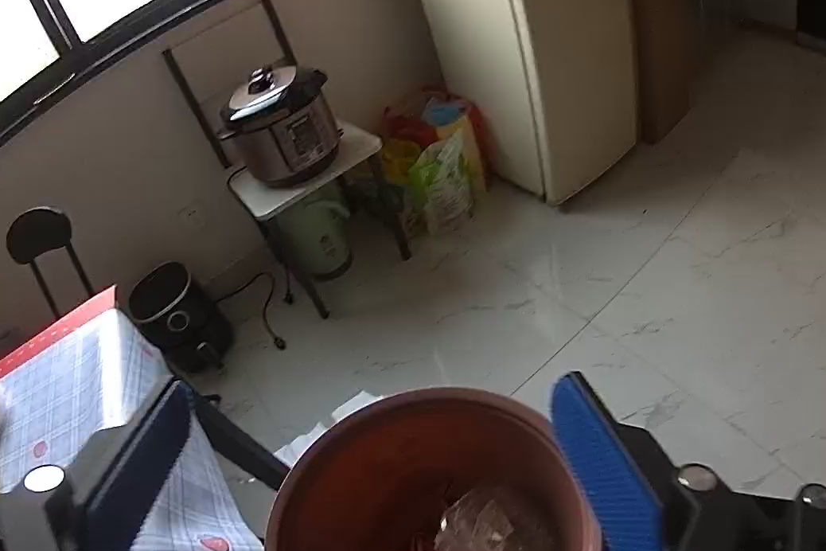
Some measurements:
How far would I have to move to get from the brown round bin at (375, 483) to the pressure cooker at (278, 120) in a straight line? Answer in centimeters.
89.5 centimeters
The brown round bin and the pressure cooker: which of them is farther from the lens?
The pressure cooker
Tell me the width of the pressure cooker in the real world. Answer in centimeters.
28.9 centimeters
